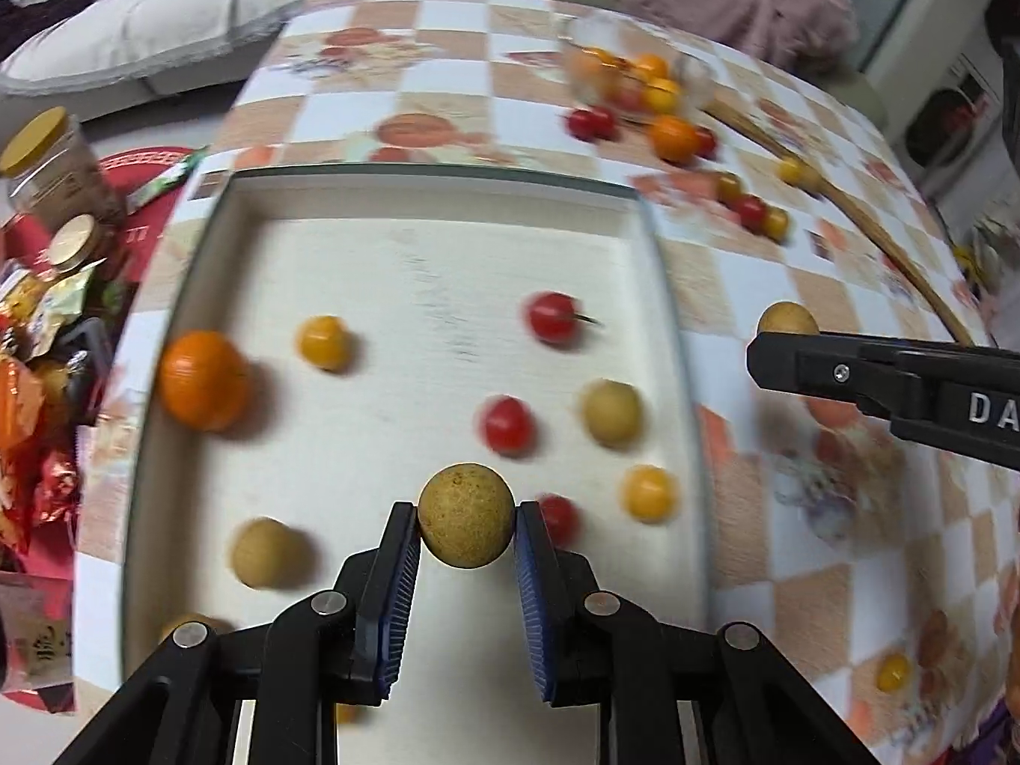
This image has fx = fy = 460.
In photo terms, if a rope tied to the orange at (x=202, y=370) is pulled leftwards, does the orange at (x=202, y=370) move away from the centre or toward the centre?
away from the centre
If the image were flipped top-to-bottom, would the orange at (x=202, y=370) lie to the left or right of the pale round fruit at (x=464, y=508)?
left
